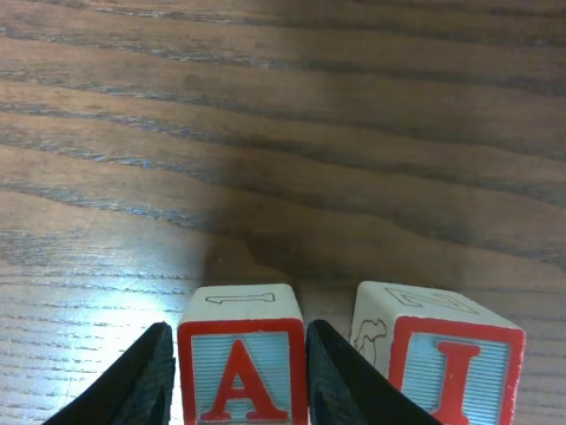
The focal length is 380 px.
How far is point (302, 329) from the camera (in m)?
0.09
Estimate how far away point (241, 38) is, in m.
0.11
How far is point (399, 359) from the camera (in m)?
0.09
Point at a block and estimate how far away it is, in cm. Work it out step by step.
Pixel: (242, 355)
Endpoints: (179, 359), (304, 353)
Apparent size = sqrt((304 - 179)**2 + (359 - 353)**2) = 125 px
Real size ~ 2.8 cm
Depth = focal length * real size / apparent size = 380 * 2.8 / 125 = 8.5 cm
